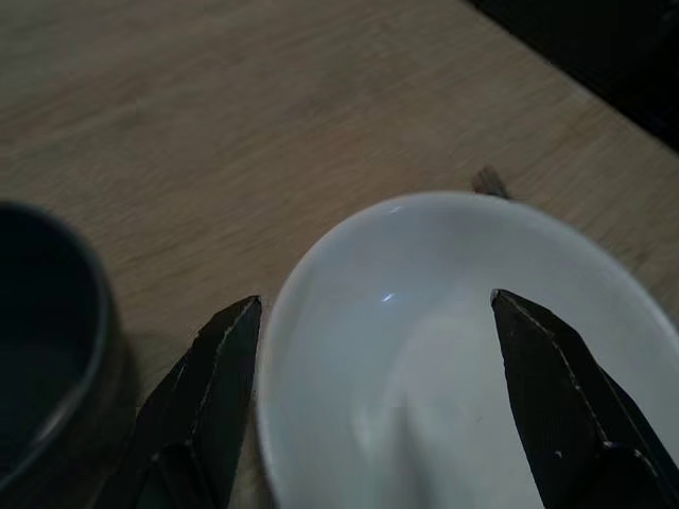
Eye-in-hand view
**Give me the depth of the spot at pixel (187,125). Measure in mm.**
249 mm

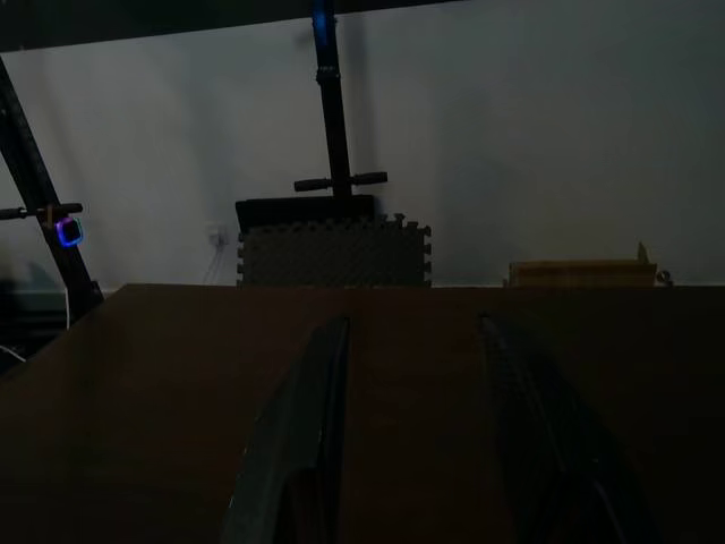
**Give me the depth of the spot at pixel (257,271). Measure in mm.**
1238 mm

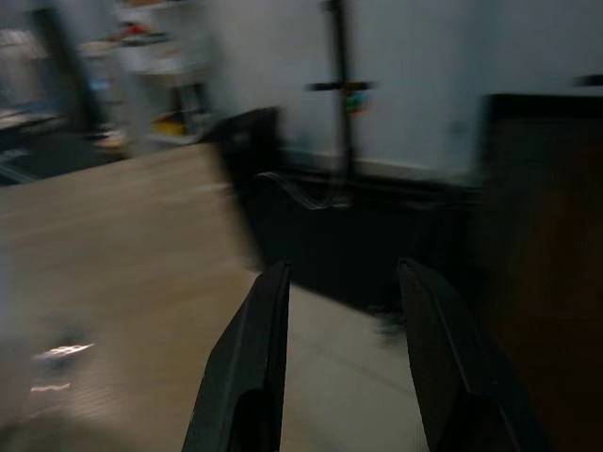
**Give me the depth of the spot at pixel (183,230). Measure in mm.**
400 mm

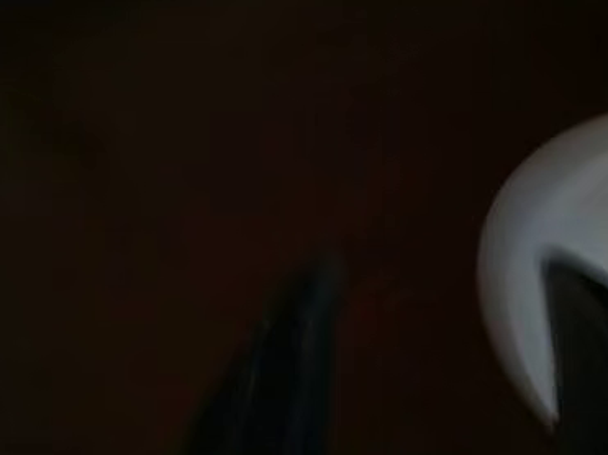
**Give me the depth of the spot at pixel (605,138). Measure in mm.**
290 mm

